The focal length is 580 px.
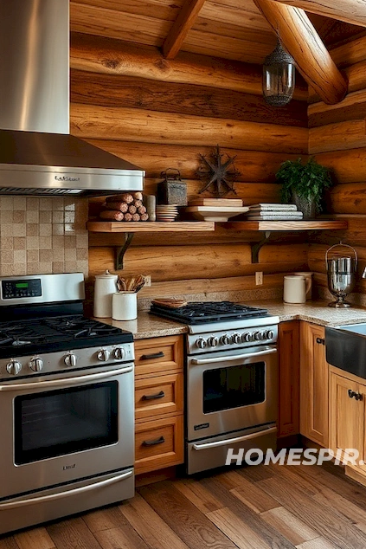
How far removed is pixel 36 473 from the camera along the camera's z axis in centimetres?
291

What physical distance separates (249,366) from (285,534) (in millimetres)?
1066

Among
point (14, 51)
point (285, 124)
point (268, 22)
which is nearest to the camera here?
point (14, 51)

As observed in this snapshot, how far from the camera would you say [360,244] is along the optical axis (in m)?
4.17

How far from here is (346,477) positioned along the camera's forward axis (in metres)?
3.49

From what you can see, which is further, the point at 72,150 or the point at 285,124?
the point at 285,124

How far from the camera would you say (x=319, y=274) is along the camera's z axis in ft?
15.0

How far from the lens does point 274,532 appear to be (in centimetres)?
289

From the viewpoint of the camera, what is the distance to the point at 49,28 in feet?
10.3

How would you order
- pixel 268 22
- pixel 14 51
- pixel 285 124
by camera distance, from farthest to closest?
pixel 285 124, pixel 268 22, pixel 14 51

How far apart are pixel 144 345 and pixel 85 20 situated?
2.07 meters

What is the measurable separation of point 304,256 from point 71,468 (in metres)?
2.57

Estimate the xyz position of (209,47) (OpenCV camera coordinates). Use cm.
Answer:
(19, -163, 408)

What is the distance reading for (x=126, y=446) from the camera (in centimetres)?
319

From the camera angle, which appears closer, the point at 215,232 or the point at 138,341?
the point at 138,341

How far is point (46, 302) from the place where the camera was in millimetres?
3570

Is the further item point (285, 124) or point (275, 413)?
point (285, 124)

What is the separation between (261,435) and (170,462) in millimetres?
662

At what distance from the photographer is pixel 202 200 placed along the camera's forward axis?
387 centimetres

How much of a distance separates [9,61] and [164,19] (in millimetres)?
1251

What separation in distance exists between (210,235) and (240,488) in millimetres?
1758

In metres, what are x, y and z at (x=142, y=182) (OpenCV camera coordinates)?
(-0.23, -0.51, 3.17)

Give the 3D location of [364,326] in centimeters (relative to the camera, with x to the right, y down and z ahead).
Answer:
(113, 32, 359)
